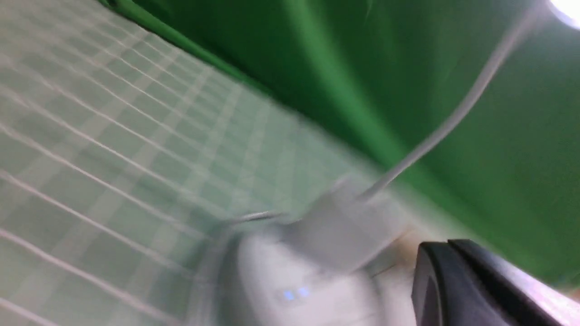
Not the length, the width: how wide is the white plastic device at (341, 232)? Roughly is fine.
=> Close to 8cm.
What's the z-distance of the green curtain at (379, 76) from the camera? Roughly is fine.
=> I'd estimate 61cm.
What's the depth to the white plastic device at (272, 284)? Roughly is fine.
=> I'd estimate 29cm.
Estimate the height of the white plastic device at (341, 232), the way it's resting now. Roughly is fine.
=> Its top is 9cm up.
